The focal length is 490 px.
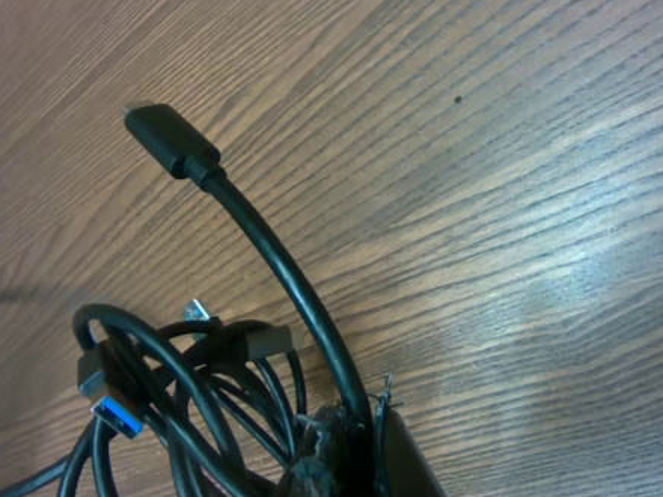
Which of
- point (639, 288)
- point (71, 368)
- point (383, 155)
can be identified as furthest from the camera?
point (71, 368)

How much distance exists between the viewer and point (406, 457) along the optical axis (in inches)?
2.76

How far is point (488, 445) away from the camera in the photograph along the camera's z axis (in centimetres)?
21.5

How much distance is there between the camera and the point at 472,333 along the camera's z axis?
0.22 m

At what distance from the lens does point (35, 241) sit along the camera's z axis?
1.315 ft

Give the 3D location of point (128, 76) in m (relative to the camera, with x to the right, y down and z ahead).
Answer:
(-0.141, -0.121, 0.356)

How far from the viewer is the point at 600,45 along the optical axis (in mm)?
201

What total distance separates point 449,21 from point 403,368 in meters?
0.17

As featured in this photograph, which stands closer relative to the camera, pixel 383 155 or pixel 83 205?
pixel 383 155

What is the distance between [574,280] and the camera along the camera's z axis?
201 mm

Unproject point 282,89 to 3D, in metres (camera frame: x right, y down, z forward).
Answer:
(-0.027, -0.092, 0.286)

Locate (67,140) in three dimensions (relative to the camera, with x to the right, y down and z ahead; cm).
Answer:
(-20.0, -8.2, 38.8)

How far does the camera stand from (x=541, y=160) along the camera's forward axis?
0.21m

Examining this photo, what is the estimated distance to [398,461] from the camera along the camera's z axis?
0.225 feet

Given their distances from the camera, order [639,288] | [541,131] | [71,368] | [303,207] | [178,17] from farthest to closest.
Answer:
[71,368] → [178,17] → [303,207] → [541,131] → [639,288]

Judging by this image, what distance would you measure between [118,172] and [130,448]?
18.8cm

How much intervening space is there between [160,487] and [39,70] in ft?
1.10

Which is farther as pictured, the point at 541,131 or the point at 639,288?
the point at 541,131

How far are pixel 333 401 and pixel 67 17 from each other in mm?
361

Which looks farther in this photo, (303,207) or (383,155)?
(303,207)

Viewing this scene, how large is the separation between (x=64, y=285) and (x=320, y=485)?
14.64 inches

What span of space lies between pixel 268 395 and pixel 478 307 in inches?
4.00

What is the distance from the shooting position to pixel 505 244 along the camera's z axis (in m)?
0.22
